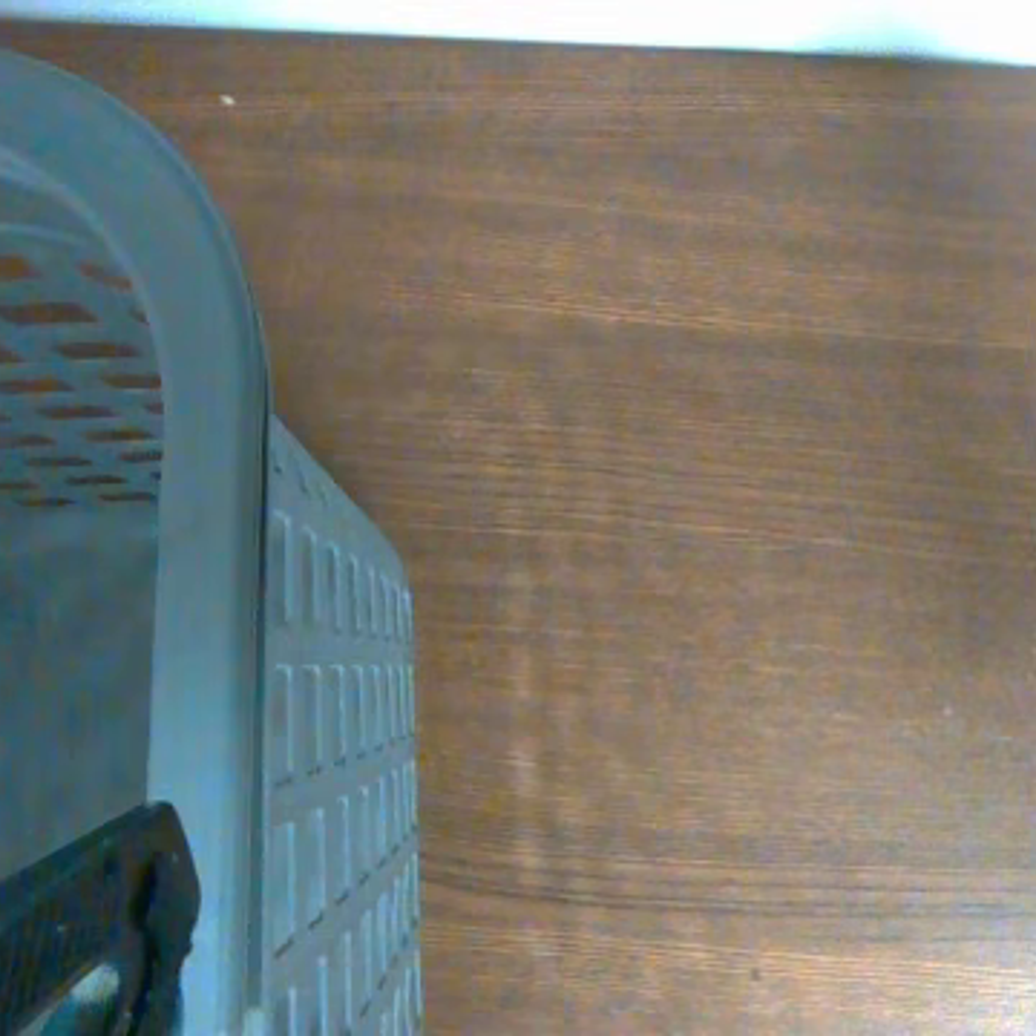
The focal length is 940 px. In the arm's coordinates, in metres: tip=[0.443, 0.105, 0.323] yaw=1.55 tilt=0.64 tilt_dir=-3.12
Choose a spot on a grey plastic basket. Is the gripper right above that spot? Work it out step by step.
Grey plastic basket: pixel (76, 602)
Where the gripper would land: (674, 732)
Offset right in the image ≈ -0.277 m
Offset up in the image ≈ 0.054 m
Image right, in the arm's axes = (cos(yaw), sin(yaw)) = (cos(1.55), sin(1.55)) = (0.021, 1.000)
Image up, in the arm's axes = (-sin(yaw), cos(yaw)) = (-1.000, 0.021)
Move = offset right × image right + offset up × image up = -0.277 × (0.021, 1.000) + 0.054 × (-1.000, 0.021) = (-0.060, -0.276) m
Target = tip + move = (0.443, 0.105) + (-0.060, -0.276) = (0.383, -0.171) m
Length of the move = √((-0.060)² + (-0.276)²) = 0.282 m
Lined up (within 0.02 m)? 0.282 ≥ 0.02, so no
